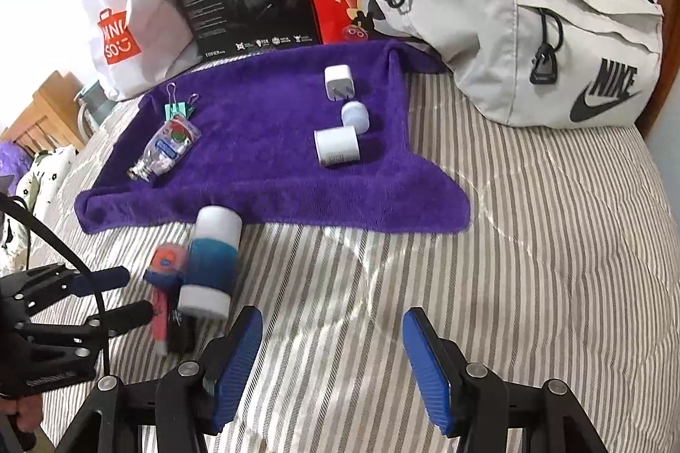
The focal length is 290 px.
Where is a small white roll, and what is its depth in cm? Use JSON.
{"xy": [336, 145], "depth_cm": 21.0}
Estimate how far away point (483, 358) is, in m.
0.151
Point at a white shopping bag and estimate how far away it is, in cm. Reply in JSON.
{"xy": [138, 29], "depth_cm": 27.8}
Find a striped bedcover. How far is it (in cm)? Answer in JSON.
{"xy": [565, 279], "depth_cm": 16.1}
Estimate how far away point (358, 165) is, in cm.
22.8
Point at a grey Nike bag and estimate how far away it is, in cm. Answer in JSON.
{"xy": [541, 40], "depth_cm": 14.3}
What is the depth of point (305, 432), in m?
0.147
